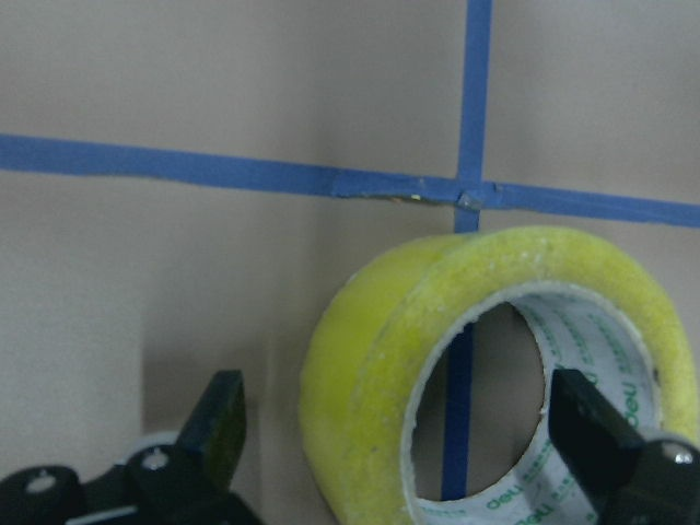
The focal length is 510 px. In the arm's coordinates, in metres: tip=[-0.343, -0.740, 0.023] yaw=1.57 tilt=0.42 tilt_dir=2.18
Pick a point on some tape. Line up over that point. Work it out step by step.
Tape: at (598, 316)
Going straight down, the gripper lands at: (377, 375)
Gap right in the image ≈ 0.051 m
Gap up in the image ≈ 0.022 m
Image right, in the arm's axes = (cos(yaw), sin(yaw)) = (cos(1.57), sin(1.57)) = (0.001, 1.000)
Image up, in the arm's axes = (-sin(yaw), cos(yaw)) = (-1.000, 0.001)
Move = gap right × image right + gap up × image up = 0.051 × (0.001, 1.000) + 0.022 × (-1.000, 0.001) = (-0.022, 0.051) m
New position = tip + move = (-0.343, -0.740) + (-0.022, 0.051) = (-0.365, -0.689) m
Length of the move = √((-0.022)² + 0.051²) = 0.056 m
Lined up to begin with (within 0.02 m)? 0.056 ≥ 0.02, so no
